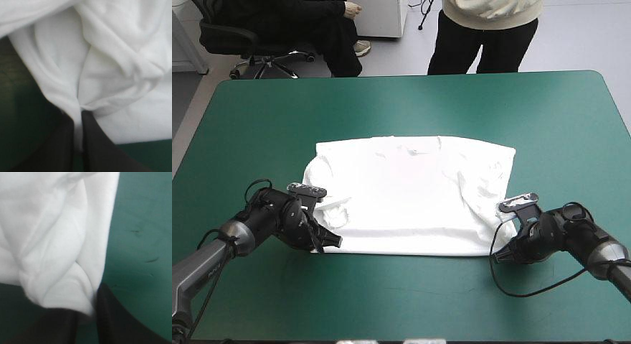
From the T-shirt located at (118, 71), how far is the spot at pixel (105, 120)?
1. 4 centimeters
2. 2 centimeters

1. 4 centimeters

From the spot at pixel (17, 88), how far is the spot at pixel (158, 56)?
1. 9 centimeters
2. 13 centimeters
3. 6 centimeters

1. 9 centimeters

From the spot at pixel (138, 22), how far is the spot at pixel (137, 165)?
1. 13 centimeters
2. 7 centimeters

2. 7 centimeters

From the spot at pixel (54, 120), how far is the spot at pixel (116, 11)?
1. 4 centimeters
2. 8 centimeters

2. 8 centimeters

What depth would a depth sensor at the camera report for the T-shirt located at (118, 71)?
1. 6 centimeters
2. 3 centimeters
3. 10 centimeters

3. 10 centimeters

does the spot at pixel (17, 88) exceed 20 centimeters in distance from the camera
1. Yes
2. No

2. No

